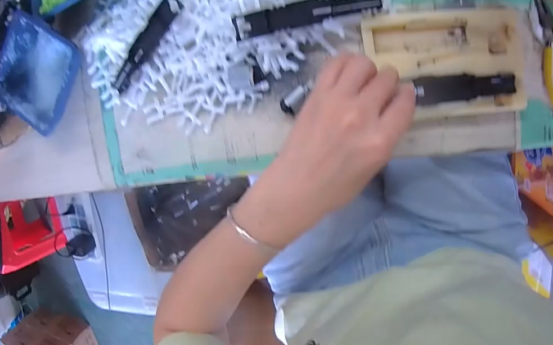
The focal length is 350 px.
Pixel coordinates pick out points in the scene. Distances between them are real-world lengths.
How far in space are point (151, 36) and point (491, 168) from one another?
0.374 m

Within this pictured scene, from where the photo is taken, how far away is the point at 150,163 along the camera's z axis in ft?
1.142

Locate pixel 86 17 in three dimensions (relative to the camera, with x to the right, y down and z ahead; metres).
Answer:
(-0.227, -0.173, 0.326)

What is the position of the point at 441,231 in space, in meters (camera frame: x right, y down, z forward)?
(0.187, 0.069, 0.361)

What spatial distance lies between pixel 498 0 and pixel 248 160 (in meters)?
0.279

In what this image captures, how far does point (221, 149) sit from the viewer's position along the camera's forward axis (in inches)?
12.89

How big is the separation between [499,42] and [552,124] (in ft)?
0.331

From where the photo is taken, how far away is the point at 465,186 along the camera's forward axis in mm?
325

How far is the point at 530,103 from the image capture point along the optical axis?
252mm

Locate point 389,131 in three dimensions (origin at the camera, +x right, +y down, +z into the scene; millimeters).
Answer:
(70, -26, 207)

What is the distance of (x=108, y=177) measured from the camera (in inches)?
14.44

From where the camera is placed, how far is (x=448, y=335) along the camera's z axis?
0.649 ft

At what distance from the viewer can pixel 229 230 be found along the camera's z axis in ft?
0.862

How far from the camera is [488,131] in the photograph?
0.886 ft

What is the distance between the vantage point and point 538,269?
585 mm
